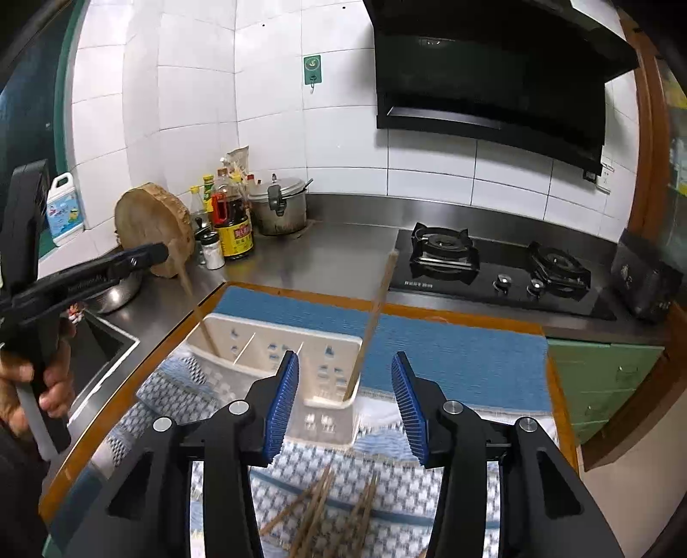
Prompt: Determine whether the spot at pixel column 442, row 285 or the spot at pixel column 230, row 80 is closer to the camera.
Response: spot at pixel column 442, row 285

Prompt: Determine whether the spot at pixel column 461, row 144 or the spot at pixel column 375, row 184 is closer to the camera.
Response: spot at pixel column 461, row 144

Prompt: Determine whether the spot at pixel column 309, row 89 or the spot at pixel column 155, row 204 is closer to the camera.
Response: spot at pixel column 155, row 204

Prompt: Is the gap between the camera and the spot at pixel column 186, row 429 smaller than 30 mm?
Response: no

Prompt: How far is the spot at pixel column 230, row 80 to the spot at pixel column 186, row 429, in millimeters? Number only.
Response: 1269

